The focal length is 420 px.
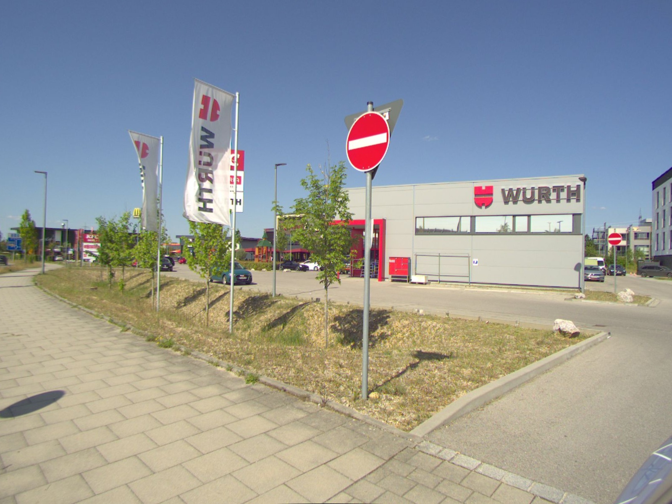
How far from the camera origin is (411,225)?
2926 centimetres

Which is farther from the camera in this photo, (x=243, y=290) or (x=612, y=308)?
(x=243, y=290)

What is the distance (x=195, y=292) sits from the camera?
24.3 metres

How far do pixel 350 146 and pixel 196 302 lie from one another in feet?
64.5

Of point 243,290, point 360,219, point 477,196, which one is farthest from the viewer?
point 360,219

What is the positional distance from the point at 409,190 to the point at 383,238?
375 centimetres

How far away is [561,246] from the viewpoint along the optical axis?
2505 cm

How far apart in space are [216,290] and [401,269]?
12708mm

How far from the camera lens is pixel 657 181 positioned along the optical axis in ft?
220

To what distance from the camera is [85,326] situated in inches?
313

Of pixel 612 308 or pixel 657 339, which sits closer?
pixel 657 339

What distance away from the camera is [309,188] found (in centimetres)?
1078

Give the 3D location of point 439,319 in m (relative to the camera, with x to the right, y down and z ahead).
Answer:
(3.04, 1.90, 12.24)

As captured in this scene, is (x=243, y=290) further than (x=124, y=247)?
No

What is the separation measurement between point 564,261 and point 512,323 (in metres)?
16.0

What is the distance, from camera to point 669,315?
13.9 metres

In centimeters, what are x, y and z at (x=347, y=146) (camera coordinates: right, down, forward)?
(13, -112, 460)

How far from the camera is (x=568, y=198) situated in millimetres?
24907

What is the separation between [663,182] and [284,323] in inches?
2844

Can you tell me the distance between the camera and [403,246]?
29490 mm

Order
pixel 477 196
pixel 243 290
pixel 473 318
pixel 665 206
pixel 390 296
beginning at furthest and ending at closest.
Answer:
pixel 665 206
pixel 477 196
pixel 243 290
pixel 390 296
pixel 473 318

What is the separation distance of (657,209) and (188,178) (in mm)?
78660

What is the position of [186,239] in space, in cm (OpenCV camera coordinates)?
(-572, -48, 1591)
